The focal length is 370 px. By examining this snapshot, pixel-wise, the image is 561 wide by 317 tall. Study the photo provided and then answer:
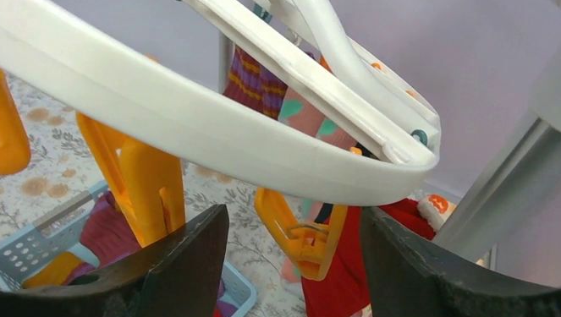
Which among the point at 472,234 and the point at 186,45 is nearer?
the point at 472,234

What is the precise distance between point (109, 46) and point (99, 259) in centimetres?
57.1

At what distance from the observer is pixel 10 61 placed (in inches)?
2.92

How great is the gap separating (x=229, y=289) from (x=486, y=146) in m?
0.515

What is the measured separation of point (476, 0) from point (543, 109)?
0.516 m

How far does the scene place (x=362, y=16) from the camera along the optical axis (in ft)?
1.973

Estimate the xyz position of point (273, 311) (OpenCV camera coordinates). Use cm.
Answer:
(-1.0, 23.2, 54.9)

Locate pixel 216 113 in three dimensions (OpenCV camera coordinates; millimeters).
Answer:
(-13, -9, 77)

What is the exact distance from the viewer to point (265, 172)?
0.086 meters

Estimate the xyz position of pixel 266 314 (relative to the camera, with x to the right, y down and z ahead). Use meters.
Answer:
(-0.021, 0.235, 0.544)

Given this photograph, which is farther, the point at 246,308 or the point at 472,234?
the point at 246,308

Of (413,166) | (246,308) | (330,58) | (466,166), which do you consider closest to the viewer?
(413,166)

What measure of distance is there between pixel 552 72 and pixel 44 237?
0.608m

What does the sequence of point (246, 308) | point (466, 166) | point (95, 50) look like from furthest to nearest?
point (466, 166) > point (246, 308) > point (95, 50)

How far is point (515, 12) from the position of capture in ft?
1.646

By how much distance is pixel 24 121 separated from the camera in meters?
0.730

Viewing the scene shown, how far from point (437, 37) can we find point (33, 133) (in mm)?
749

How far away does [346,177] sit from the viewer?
0.098m

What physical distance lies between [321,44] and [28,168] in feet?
2.116

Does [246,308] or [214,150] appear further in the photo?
[246,308]

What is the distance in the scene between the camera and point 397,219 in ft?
0.830

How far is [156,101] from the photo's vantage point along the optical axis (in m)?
0.074

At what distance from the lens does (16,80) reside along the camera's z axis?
0.800m
